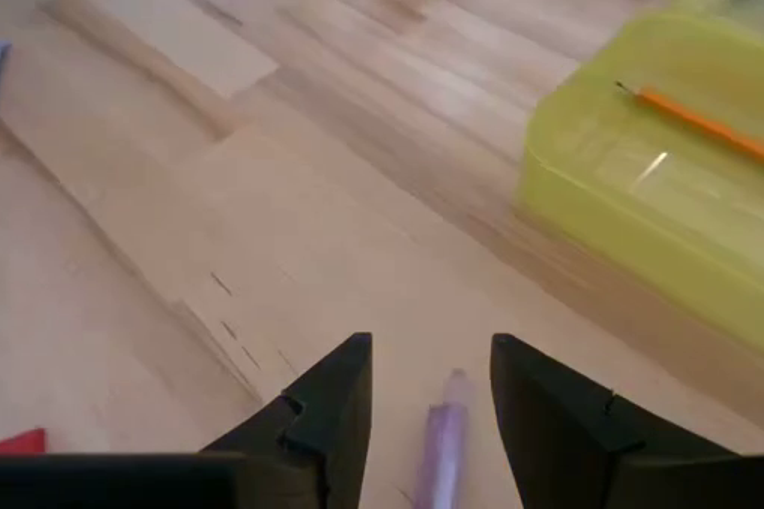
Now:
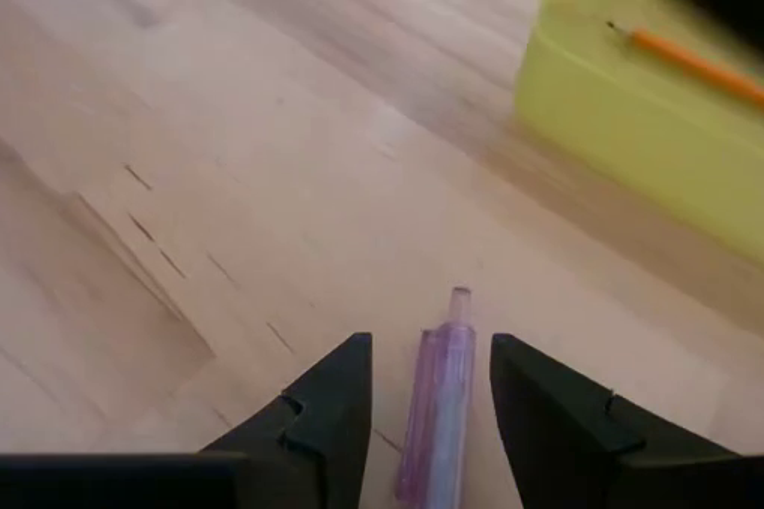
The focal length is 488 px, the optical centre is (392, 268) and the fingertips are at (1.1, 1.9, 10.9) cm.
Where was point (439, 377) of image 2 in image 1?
[439, 448]
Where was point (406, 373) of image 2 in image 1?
[415, 443]
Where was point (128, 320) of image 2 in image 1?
[223, 402]
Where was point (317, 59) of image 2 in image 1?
[353, 155]
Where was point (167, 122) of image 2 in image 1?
[239, 232]
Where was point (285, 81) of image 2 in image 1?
[328, 182]
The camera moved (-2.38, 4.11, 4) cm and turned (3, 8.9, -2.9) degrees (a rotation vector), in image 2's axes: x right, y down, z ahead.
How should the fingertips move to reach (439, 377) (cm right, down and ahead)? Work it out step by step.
In image 1: (439, 448)
Lens distortion: small
With the camera's turn undone = (439, 448) rotated by (-3, -8.9, 2.9) degrees = (353, 478)
Disparity in y = 478 − 377 = 101 px
Pixels from centre = 478 − 268 = 210 px
Depth = (focal length × move down − pixels from centre × move ahead) ÷ disparity = (488 × 4.11 − 210 × 4) ÷ 101 = (2005.68 − 840) ÷ 101 = 1165.68 ÷ 101 = 11.5 cm
Right of the camera = (x − centre x) × depth ÷ focal length = (439 − 392) × 11.5 ÷ 488 = 1.1 cm
Down from the camera = (y − centre y) × depth ÷ focal length = (377 − 268) × 11.5 ÷ 488 = 2.6 cm
Offset = (right, down, depth) − fingertips = (1.1, 2.6, 11.5) − (1.1, 1.9, 10.9) = (0.0, 0.7, 0.6) cm
Between the fingers? yes
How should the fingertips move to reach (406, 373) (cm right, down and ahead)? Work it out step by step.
In image 1: (415, 443)
Lens distortion: small
With the camera's turn undone = (415, 443) rotated by (-3, -8.9, 2.9) degrees = (329, 473)
Disparity in y = 473 − 373 = 100 px
Pixels from centre = 473 − 268 = 205 px
Depth = (focal length × move down − pixels from centre × move ahead) ÷ disparity = (488 × 4.11 − 205 × 4) ÷ 100 = (2005.68 − 820) ÷ 100 = 1185.68 ÷ 100 = 11.9 cm
Right of the camera = (x − centre x) × depth ÷ focal length = (406 − 392) × 11.9 ÷ 488 = 0.3 cm
Down from the camera = (y − centre y) × depth ÷ focal length = (373 − 268) × 11.9 ÷ 488 = 2.6 cm
Offset = (right, down, depth) − fingertips = (0.3, 2.6, 11.9) − (1.1, 1.9, 10.9) = (-0.8, 0.7, 1.0) cm
Between the fingers? maybe
